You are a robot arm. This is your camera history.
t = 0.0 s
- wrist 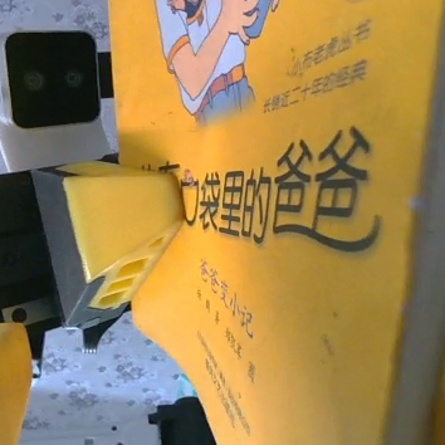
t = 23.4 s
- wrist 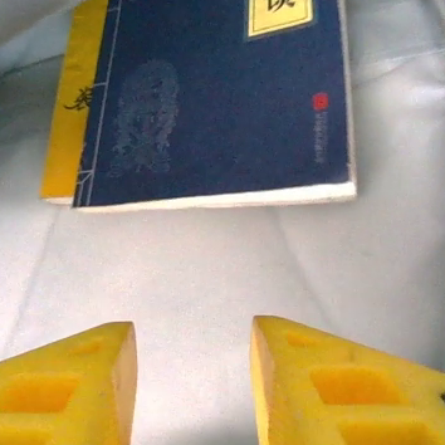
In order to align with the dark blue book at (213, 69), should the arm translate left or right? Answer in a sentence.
Relative to the gripper, the dark blue book at (213, 69) is on the right.

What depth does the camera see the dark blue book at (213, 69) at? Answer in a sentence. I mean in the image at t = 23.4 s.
The distance from the camera to the dark blue book at (213, 69) is 223 mm.

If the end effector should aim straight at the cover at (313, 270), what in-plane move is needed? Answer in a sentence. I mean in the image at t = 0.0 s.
The lateral and vertical move bringing the gripper in line with the cover at (313, 270) is 15 mm right and 30 mm up.

